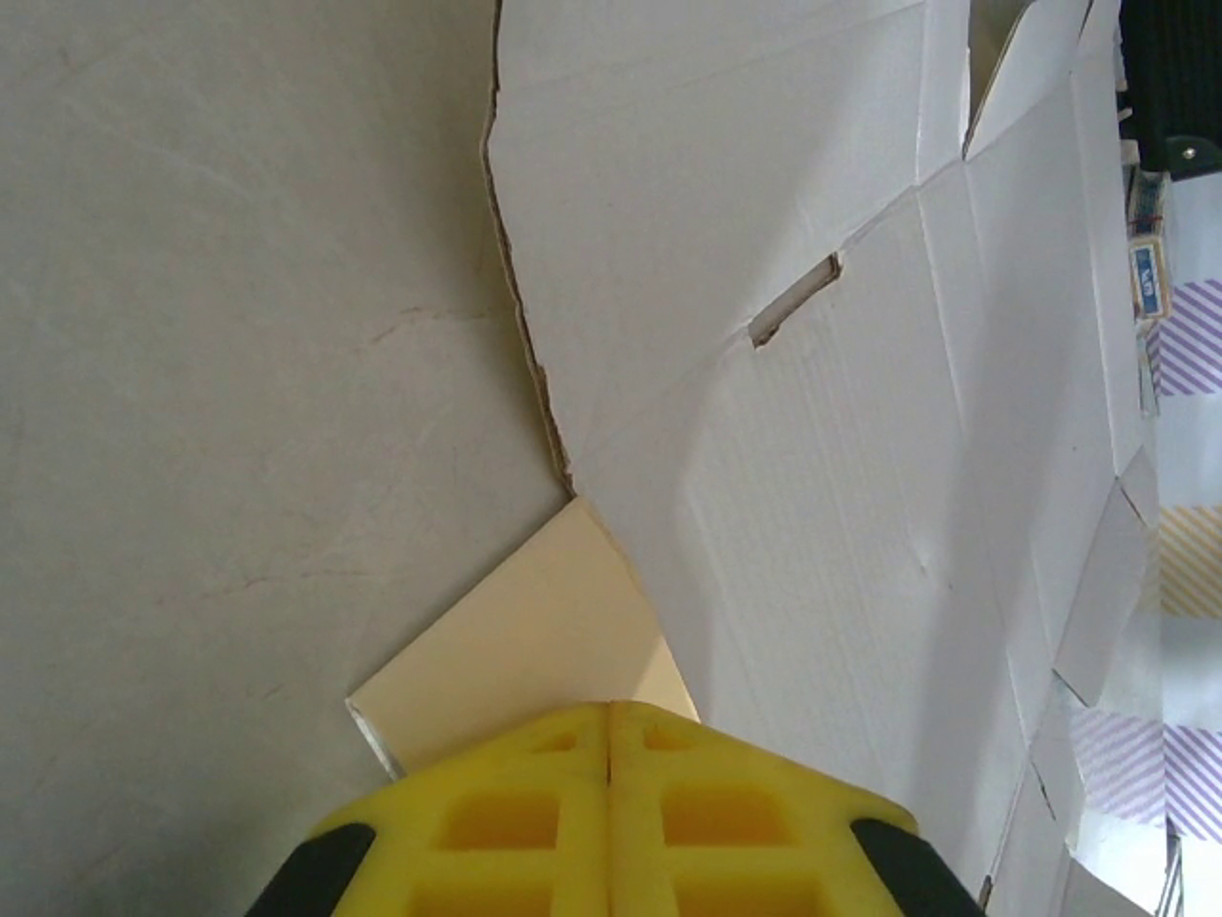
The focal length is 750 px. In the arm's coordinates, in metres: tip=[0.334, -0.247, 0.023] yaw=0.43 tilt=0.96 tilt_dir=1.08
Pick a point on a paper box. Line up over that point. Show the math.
Paper box: pixel (862, 476)
Where the gripper would land: (560, 732)
Gap right in the picture ≈ 0.098 m
Gap up in the picture ≈ 0.036 m
Picture right, in the arm's axes = (cos(yaw), sin(yaw)) = (cos(0.43), sin(0.43)) = (0.909, 0.417)
Picture up, in the arm's axes = (-sin(yaw), cos(yaw)) = (-0.417, 0.909)
Move = gap right × picture right + gap up × picture up = 0.098 × (0.909, 0.417) + 0.036 × (-0.417, 0.909) = (0.074, 0.074) m
New position = tip + move = (0.334, -0.247) + (0.074, 0.074) = (0.408, -0.173) m
Distance to move = √(0.074² + 0.074²) = 0.105 m
Lined up before moving (within 0.02 m)? 0.105 ≥ 0.02, so no
